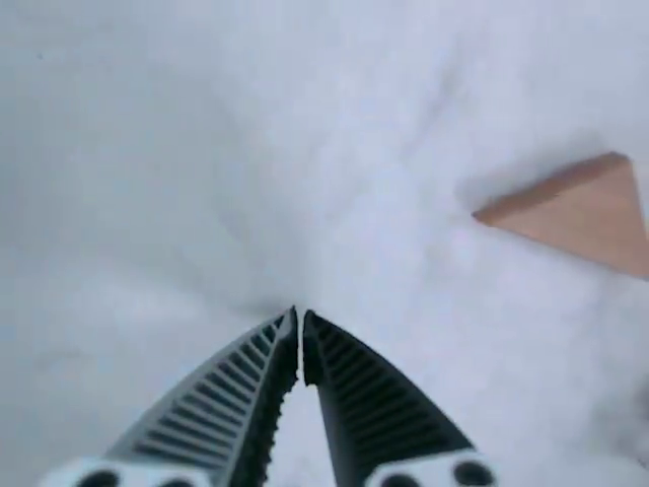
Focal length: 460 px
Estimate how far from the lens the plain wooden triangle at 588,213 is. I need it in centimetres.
about 10.5 centimetres
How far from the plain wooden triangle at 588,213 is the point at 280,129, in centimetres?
about 7.3 centimetres
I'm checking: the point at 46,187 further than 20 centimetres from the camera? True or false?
false
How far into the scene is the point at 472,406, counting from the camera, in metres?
about 0.137 metres
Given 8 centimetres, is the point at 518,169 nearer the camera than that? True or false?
false
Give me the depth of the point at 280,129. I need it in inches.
about 4.2 inches
